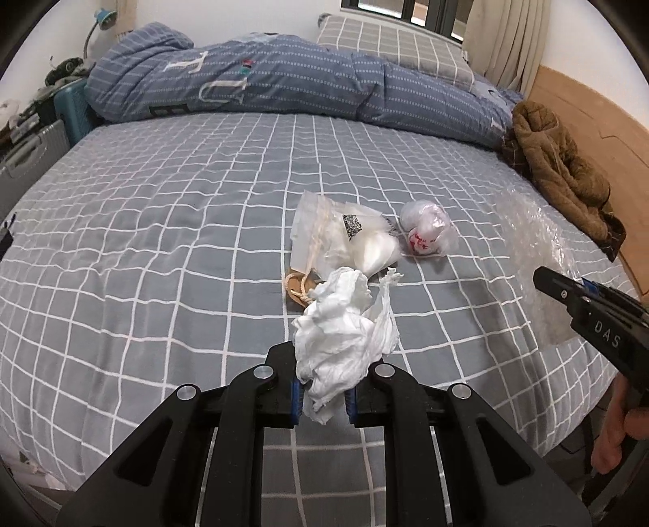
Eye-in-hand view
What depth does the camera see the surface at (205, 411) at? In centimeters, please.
6.0
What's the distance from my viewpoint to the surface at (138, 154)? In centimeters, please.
40.3
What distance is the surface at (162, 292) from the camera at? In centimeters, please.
19.1
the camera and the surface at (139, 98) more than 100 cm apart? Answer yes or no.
no
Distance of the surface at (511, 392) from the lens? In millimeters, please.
163
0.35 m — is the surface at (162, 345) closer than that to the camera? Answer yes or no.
yes
